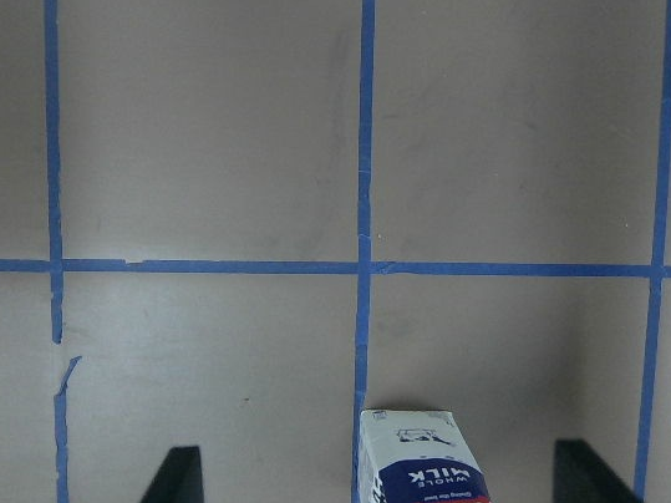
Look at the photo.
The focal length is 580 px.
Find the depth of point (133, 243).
About 18.1 inches
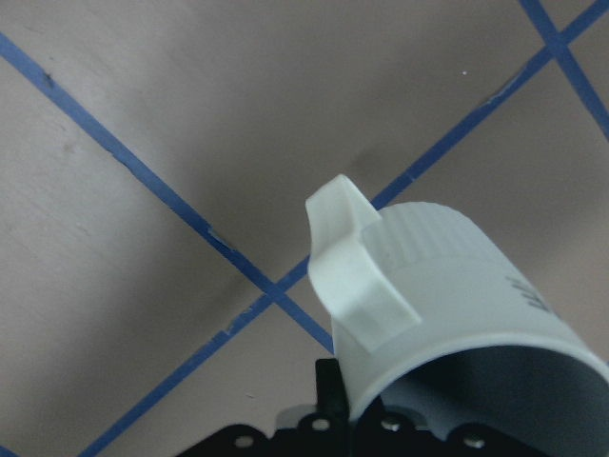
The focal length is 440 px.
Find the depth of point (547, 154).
About 11.6 inches
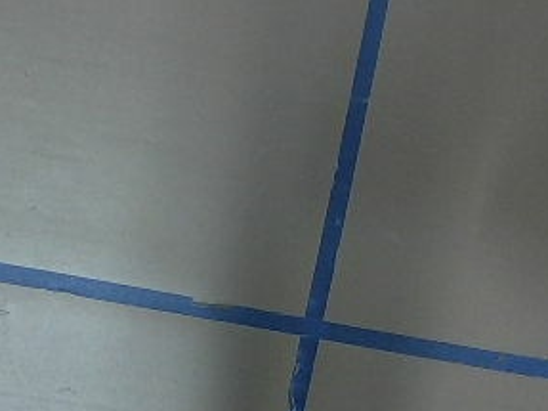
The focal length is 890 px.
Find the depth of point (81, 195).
About 17.7 inches
